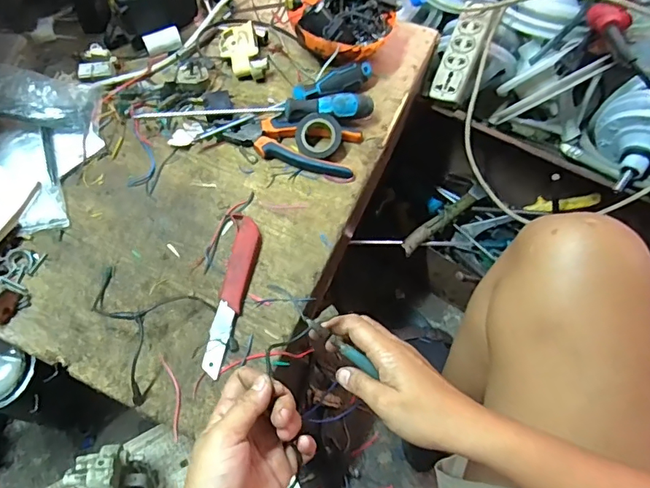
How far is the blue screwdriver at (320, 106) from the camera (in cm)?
62.5
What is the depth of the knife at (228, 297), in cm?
53.8
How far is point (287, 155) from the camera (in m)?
0.609
